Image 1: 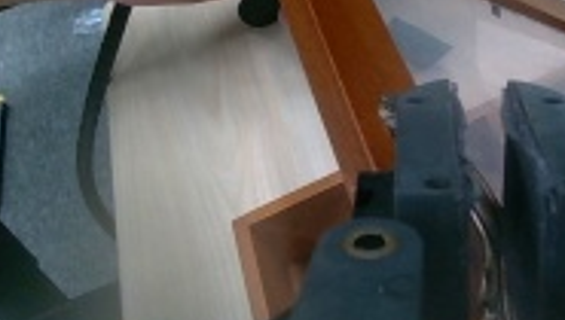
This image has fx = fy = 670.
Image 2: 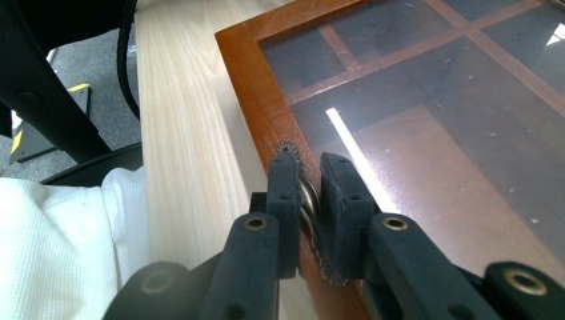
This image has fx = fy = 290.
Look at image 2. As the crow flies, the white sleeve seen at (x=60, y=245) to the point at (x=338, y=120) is 10.0 in.
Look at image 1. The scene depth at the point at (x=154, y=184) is 16.5 in.
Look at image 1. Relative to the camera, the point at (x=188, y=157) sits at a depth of 16.6 in.
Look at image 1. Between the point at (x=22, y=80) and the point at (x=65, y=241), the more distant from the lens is the point at (x=22, y=80).
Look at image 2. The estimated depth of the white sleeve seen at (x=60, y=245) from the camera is 9.7 in.
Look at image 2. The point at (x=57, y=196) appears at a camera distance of 12.0 in.
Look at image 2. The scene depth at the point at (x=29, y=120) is 14.7 in.
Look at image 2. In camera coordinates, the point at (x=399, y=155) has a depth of 6.5 in.
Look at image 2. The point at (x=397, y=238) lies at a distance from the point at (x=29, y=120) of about 18.7 in.
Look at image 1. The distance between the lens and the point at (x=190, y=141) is 16.8 in.
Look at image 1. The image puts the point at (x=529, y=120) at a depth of 3.5 in.
